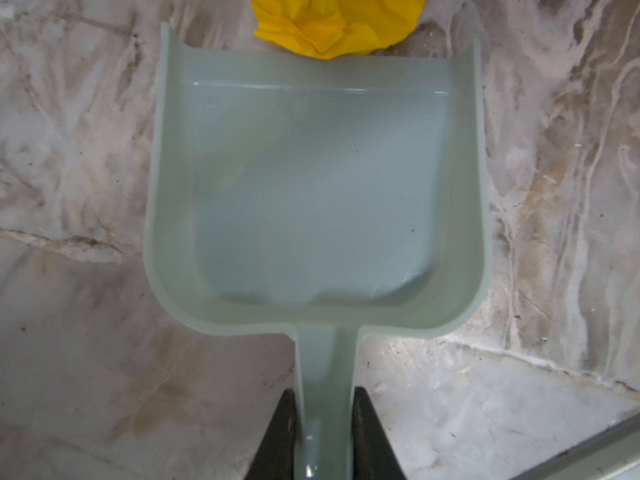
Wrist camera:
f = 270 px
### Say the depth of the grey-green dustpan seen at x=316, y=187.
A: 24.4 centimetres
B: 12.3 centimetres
B

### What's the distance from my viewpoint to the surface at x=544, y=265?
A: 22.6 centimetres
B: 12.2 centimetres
B

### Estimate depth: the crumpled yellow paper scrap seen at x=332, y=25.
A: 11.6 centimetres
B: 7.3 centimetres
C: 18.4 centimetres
A

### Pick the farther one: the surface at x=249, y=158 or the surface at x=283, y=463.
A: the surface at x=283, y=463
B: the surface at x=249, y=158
B

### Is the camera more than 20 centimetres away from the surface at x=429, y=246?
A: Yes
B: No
B

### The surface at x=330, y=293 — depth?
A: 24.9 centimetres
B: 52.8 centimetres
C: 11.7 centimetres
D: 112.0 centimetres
C

